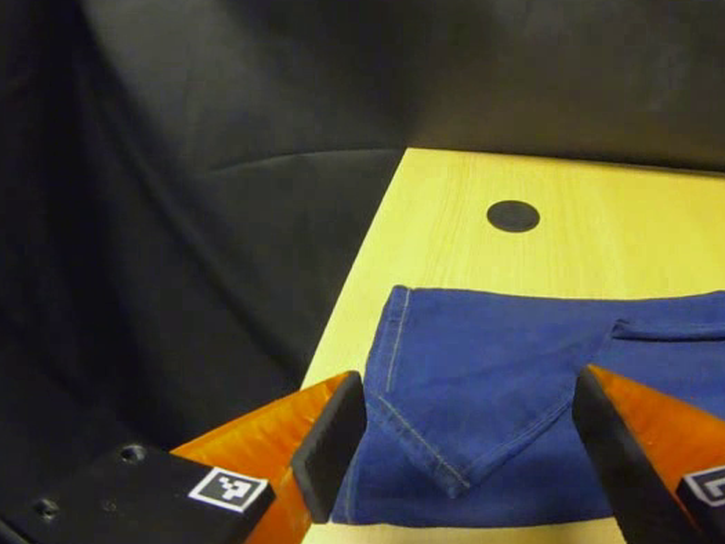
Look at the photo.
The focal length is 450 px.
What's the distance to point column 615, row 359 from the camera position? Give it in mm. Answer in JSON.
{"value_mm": 261}

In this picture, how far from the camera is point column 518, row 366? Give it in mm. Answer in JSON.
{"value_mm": 270}

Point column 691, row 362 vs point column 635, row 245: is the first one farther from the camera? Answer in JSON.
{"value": false}

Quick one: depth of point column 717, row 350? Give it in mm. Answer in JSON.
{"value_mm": 236}

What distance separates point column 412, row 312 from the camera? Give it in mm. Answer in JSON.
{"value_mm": 339}

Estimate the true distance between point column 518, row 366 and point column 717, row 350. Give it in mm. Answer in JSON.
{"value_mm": 149}

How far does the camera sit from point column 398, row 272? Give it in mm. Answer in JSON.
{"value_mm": 390}

